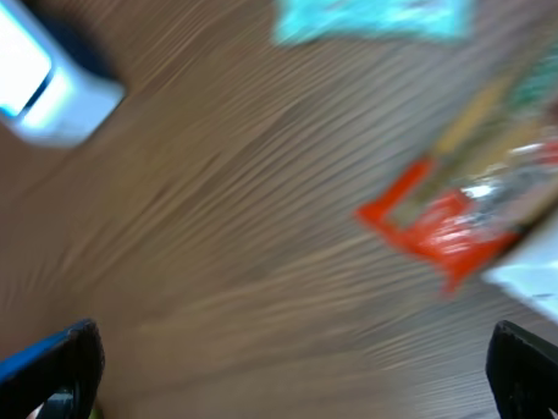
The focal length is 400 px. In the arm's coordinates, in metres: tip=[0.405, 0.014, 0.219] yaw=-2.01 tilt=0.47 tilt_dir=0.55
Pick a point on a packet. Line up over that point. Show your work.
Packet: at (418, 9)
Where the gripper would land: (406, 201)
Gap right in the image ≈ -0.001 m
Gap up in the image ≈ 0.129 m
Image right, in the arm's axes = (cos(yaw), sin(yaw)) = (cos(-2.01), sin(-2.01)) = (-0.425, -0.905)
Image up, in the arm's axes = (-sin(yaw), cos(yaw)) = (0.905, -0.425)
Move = gap right × image right + gap up × image up = -0.001 × (-0.425, -0.905) + 0.129 × (0.905, -0.425) = (0.117, -0.054) m
New position = tip + move = (0.405, 0.014) + (0.117, -0.054) = (0.522, -0.040) m
Length of the move = √(0.117² + (-0.054)²) = 0.129 m
Already lined up (within 0.02 m)? 0.129 ≥ 0.02, so no
